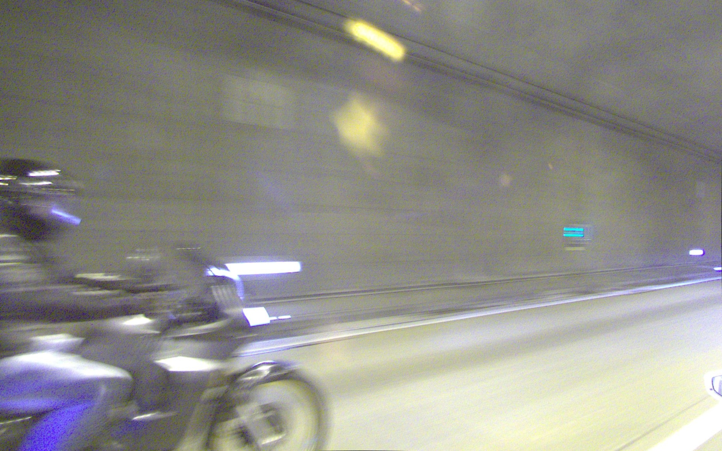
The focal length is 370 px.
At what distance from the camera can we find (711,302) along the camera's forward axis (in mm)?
7863

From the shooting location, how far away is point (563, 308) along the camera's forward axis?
6.93 meters

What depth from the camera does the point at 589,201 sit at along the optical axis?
38.9 ft

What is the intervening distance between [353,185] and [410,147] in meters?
1.59

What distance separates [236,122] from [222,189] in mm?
1078

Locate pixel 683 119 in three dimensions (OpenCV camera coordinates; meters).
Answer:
(11.27, -3.69, 13.07)

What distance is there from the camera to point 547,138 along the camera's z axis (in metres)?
10.5

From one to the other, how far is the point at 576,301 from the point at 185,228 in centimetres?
760

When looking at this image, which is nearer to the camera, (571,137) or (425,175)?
(425,175)

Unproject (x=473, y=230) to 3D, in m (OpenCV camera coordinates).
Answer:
(2.68, 0.06, 9.07)

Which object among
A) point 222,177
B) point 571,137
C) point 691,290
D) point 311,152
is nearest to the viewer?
point 222,177

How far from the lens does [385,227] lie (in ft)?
25.3

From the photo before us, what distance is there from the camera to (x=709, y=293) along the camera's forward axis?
9.06m

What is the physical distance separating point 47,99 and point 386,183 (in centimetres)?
542

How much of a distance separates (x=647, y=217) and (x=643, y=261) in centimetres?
164

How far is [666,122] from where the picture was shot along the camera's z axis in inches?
520

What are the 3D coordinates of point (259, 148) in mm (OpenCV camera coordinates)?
(-1754, -1292, 6225)

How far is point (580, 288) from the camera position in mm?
9448

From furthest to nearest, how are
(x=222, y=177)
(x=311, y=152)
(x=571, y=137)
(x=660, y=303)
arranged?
(x=571, y=137)
(x=660, y=303)
(x=311, y=152)
(x=222, y=177)

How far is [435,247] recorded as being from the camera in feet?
27.7

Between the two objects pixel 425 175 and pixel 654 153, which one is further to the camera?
pixel 654 153

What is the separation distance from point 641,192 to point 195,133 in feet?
50.3

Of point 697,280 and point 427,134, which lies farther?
point 697,280
